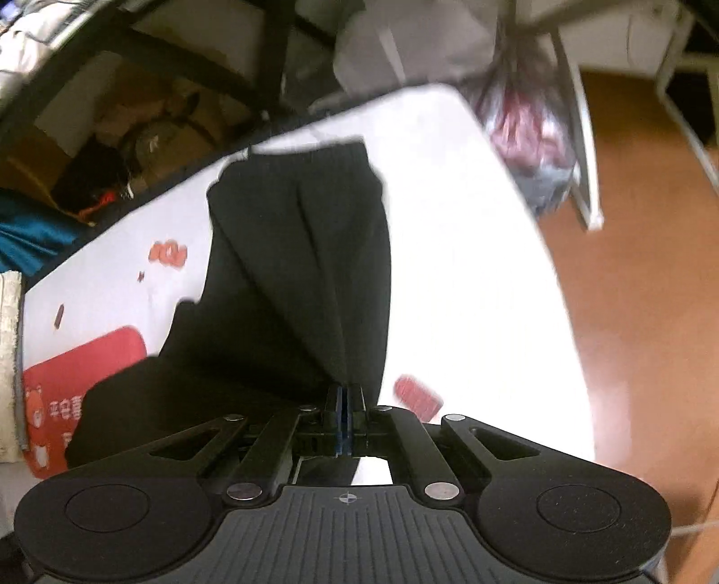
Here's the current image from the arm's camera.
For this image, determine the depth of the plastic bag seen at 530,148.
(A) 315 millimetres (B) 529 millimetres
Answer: B
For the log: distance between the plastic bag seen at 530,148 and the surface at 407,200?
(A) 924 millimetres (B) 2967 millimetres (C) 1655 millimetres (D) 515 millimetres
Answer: D
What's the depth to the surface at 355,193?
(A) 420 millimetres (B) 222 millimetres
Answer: B
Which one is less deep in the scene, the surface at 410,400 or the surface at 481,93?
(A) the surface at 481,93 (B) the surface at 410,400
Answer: B
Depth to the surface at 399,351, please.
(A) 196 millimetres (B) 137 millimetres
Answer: A
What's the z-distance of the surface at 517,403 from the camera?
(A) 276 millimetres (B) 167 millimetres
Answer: B
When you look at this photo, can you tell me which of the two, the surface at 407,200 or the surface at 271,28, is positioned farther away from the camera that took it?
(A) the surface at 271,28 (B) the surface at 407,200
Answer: A
